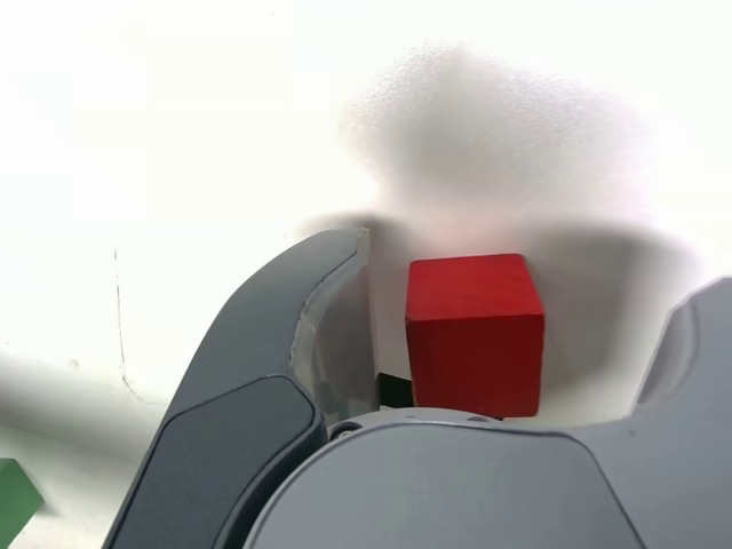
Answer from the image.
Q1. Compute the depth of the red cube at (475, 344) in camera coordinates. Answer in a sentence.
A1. The range from the camera to the red cube at (475, 344) is 5.0 in.

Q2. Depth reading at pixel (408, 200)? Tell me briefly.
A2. The scene depth at pixel (408, 200) is 6.1 in.

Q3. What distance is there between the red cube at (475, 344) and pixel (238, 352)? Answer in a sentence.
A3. As the crow flies, the red cube at (475, 344) to pixel (238, 352) is 2.8 in.

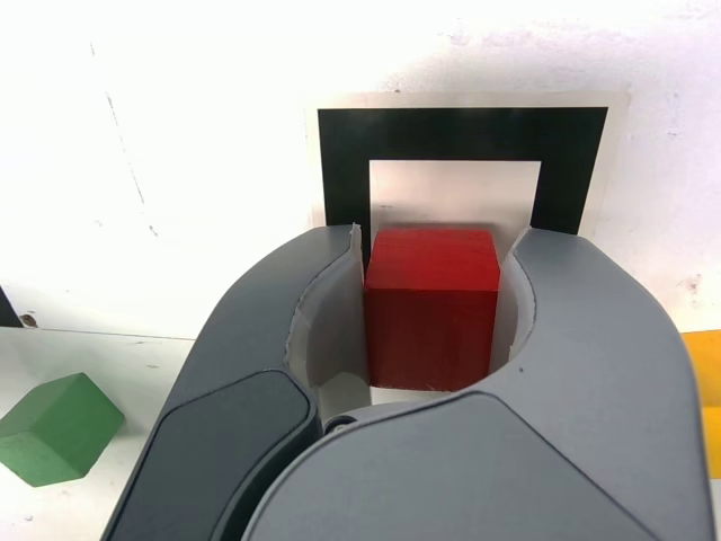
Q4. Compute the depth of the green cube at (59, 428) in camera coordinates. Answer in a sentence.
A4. The range from the camera to the green cube at (59, 428) is 8.8 in.

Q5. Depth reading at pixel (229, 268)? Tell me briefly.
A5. The scene depth at pixel (229, 268) is 7.7 in.

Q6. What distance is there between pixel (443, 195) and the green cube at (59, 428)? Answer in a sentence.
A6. As the crow flies, pixel (443, 195) to the green cube at (59, 428) is 8.8 in.

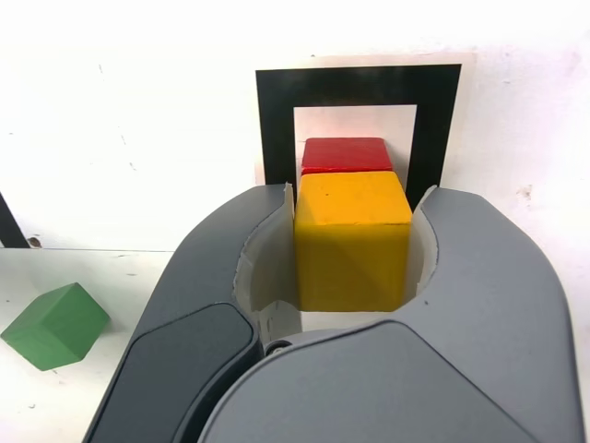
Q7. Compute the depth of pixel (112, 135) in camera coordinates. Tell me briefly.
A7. The range from the camera to pixel (112, 135) is 7.8 in.

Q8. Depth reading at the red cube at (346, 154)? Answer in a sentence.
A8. The scene depth at the red cube at (346, 154) is 6.4 in.

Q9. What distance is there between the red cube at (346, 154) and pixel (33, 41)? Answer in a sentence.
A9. As the crow flies, the red cube at (346, 154) to pixel (33, 41) is 6.4 in.

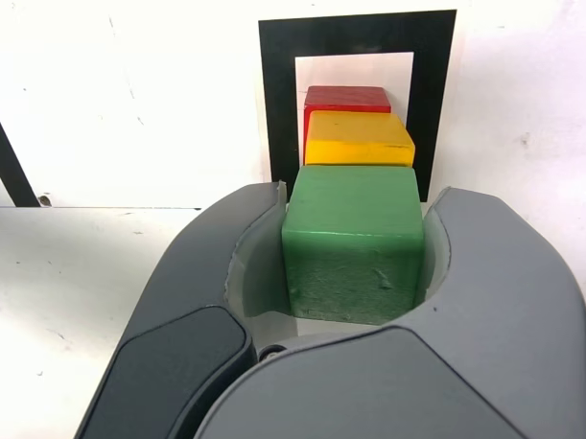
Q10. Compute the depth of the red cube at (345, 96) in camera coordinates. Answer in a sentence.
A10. The range from the camera to the red cube at (345, 96) is 7.2 in.

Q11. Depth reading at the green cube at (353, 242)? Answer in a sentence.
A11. The scene depth at the green cube at (353, 242) is 4.0 in.

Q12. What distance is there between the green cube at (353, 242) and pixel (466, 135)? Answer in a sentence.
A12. As the crow flies, the green cube at (353, 242) to pixel (466, 135) is 5.9 in.

